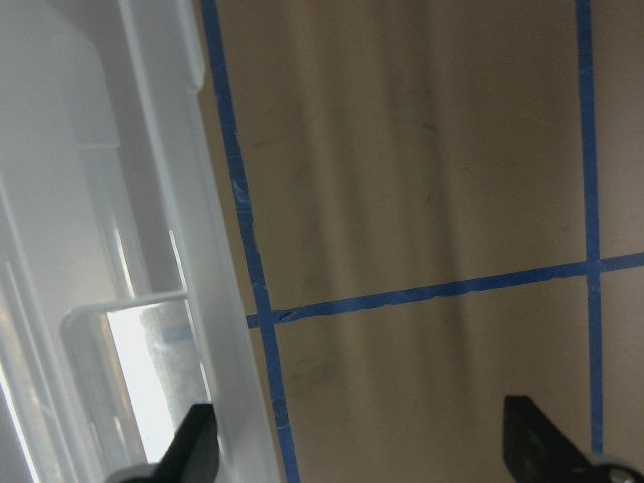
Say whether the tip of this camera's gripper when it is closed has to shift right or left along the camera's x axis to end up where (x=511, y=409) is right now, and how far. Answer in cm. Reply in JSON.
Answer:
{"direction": "right", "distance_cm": 4.4}

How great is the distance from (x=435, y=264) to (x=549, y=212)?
8.8cm

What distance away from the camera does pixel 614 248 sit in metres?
0.335

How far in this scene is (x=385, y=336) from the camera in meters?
0.339

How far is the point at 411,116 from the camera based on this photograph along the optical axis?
0.310 metres

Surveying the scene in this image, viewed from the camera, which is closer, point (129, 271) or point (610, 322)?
point (129, 271)

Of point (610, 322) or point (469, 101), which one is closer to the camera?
point (469, 101)

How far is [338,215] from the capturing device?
320 mm

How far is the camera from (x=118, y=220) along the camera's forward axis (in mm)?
309

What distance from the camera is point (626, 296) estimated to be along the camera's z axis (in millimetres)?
343

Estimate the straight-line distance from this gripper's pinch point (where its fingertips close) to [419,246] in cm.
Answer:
18.4

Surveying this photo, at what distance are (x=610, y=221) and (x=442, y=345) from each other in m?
0.148

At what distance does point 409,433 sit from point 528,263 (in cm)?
15.5

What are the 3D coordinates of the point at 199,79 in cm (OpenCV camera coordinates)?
(-7.9, -10.3, 29.8)

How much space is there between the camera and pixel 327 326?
0.335 metres

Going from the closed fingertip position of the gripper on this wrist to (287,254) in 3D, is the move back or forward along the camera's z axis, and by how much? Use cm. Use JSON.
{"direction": "forward", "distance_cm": 16.3}

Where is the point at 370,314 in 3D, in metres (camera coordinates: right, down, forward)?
(0.033, 0.052, 0.335)

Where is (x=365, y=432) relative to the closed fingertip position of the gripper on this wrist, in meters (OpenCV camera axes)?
(0.020, 0.086, 0.193)

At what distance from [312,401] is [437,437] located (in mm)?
101

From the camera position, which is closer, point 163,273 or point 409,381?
point 163,273

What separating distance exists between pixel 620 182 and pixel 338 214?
0.199 meters

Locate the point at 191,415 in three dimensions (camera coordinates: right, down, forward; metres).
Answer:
(-0.039, 0.051, 0.136)

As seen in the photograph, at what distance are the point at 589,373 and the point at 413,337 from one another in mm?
140

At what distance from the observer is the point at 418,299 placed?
33.5 centimetres

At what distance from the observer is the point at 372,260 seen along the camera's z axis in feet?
1.074
